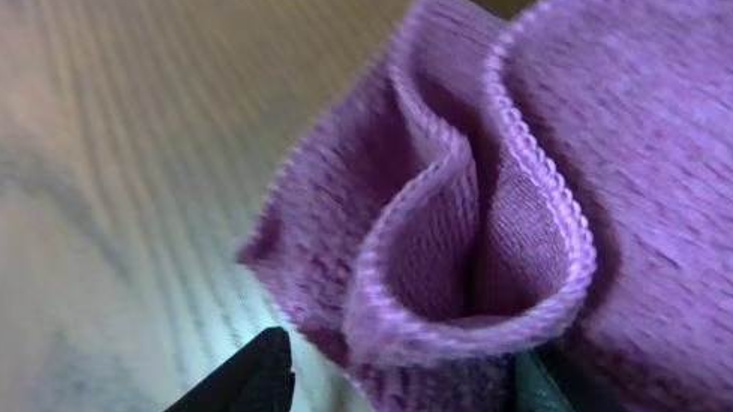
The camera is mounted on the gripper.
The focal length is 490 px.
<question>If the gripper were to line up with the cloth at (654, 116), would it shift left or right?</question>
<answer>right</answer>
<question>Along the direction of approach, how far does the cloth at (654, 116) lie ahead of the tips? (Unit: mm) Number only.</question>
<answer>10</answer>
